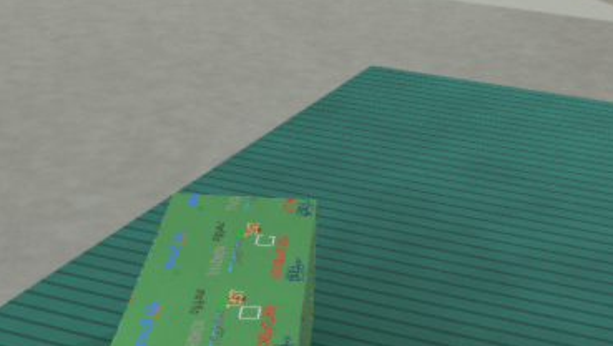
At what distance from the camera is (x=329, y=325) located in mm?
676

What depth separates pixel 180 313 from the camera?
21.14 inches

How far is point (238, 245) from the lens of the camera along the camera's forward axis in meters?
0.604

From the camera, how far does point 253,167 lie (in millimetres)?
894
